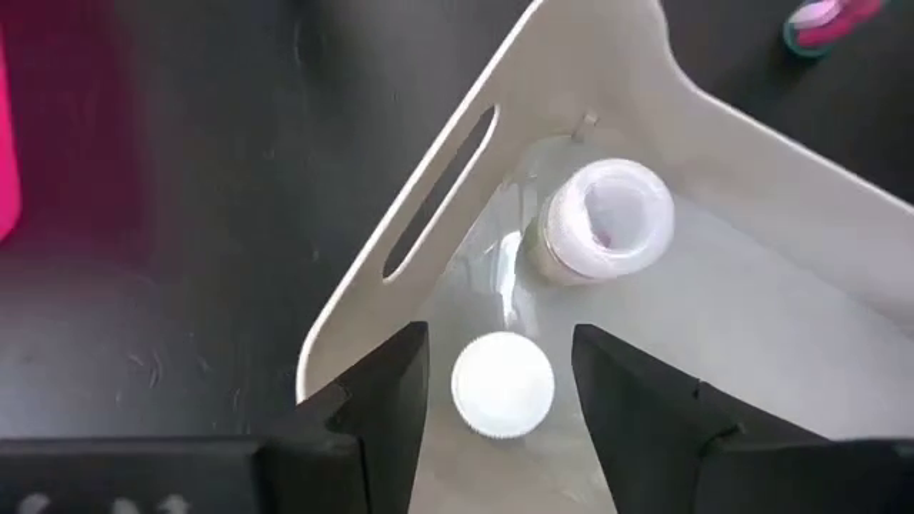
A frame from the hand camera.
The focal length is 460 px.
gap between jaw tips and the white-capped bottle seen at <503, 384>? 0.018 m.
